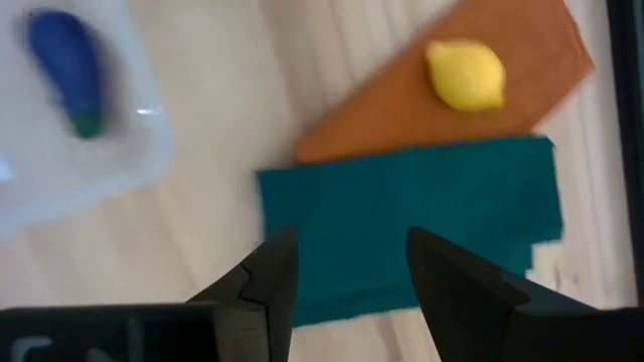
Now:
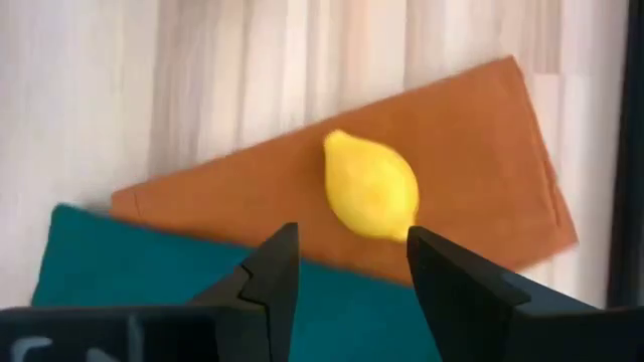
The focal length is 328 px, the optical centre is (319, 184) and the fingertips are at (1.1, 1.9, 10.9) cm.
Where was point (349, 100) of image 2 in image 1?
[419, 15]
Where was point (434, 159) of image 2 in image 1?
[498, 37]
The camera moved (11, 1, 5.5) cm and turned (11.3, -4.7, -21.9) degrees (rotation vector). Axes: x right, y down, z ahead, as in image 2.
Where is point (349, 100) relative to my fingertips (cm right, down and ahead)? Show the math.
Match in image 1: (419, 15)
Lens distortion: small
Without the rotation = (419, 15) rotated by (-11.3, 4.7, 21.9) degrees = (484, 136)
Parallax in x = 484 - 349 = 135 px
Pixels from centre = 484 - 319 = 165 px
Depth = (focal length * move right - pixels from centre * move ahead) / parallax = (328 * 11 - 165 * 5.5) / 135 = (3608 - 907.5) / 135 = 2700.5 / 135 = 20.0 cm
Right of the camera = (x - centre x) * depth / focal length = (349 - 319) * 20.0 / 328 = 1.8 cm
Down from the camera = (y - centre y) * depth / focal length = (100 - 184) * 20.0 / 328 = -5.1 cm
Offset = (right, down, depth) - fingertips = (1.8, -5.1, 20.0) - (1.1, 1.9, 10.9) = (0.7, -7.0, 9.1) cm
Between the fingers? no
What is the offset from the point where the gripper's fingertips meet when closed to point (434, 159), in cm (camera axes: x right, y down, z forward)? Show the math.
Match in image 1: (498, 37)
Lens distortion: small
Without the rotation = (498, 37) rotated by (-11.3, 4.7, 21.9) degrees = (556, 183)
Parallax in x = 556 - 434 = 122 px
Pixels from centre = 556 - 319 = 237 px
Depth = (focal length * move right - pixels from centre * move ahead) / parallax = (328 * 11 - 237 * 5.5) / 122 = (3608 - 1303.5) / 122 = 2304.5 / 122 = 18.9 cm
Right of the camera = (x - centre x) * depth / focal length = (434 - 319) * 18.9 / 328 = 6.6 cm
Down from the camera = (y - centre y) * depth / focal length = (159 - 184) * 18.9 / 328 = -1.4 cm
Offset = (right, down, depth) - fingertips = (6.6, -1.4, 18.9) - (1.1, 1.9, 10.9) = (5.5, -3.3, 8.0) cm
Between the fingers? no
